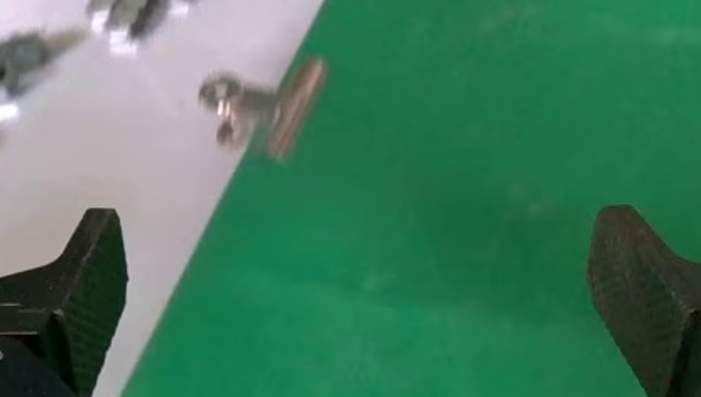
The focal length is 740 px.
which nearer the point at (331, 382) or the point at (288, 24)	the point at (331, 382)
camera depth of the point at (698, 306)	12.3 centimetres
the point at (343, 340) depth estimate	29.4 centimetres
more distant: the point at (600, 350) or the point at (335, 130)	the point at (335, 130)
